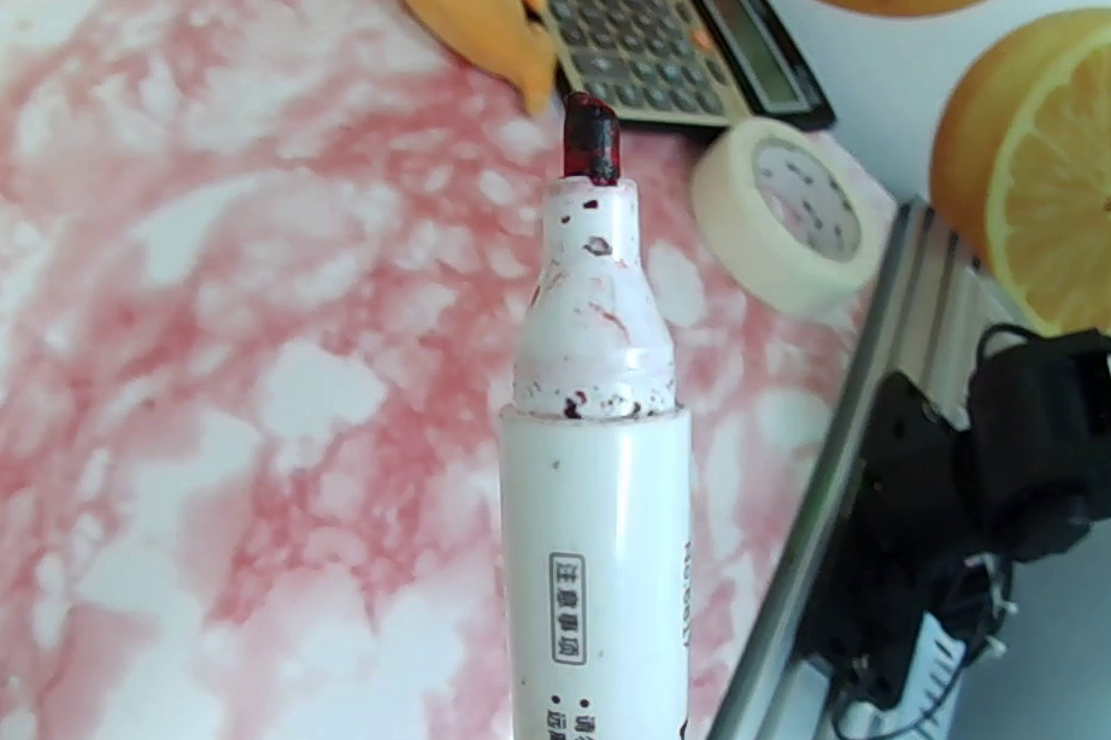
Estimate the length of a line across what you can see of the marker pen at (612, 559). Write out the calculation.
Real size ≈ 1.5 cm
Endpoints: (505, 559), (689, 559)
Size in pixels = 689 − 505 = 184 px
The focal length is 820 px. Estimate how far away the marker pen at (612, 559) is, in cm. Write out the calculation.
Depth = focal length × real size / size in pixels = 820 × 1.5 / 184 = 6.7 cm
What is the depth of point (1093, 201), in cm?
53.4
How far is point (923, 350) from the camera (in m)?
0.508
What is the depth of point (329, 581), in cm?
25.7
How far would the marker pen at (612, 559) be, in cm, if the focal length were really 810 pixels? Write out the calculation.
Depth = focal length × real size / size in pixels = 810 × 1.5 / 184 = 6.6 cm
